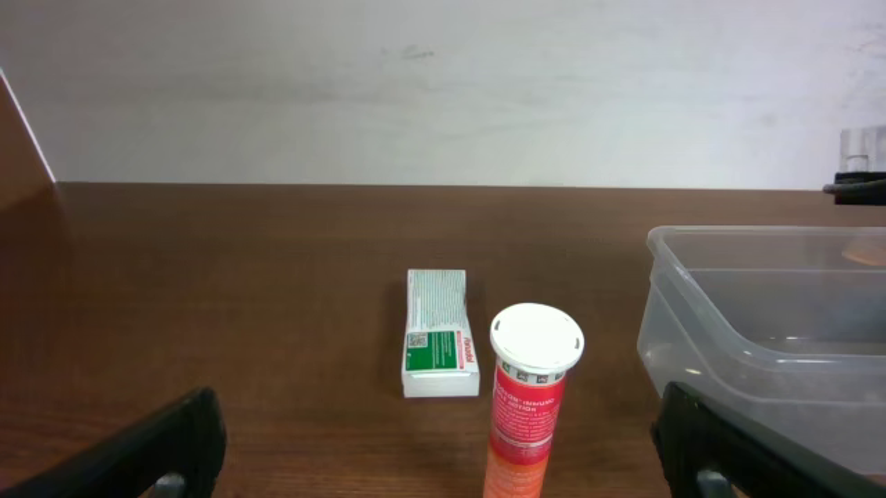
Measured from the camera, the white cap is 16.3 centimetres away.
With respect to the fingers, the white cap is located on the right.
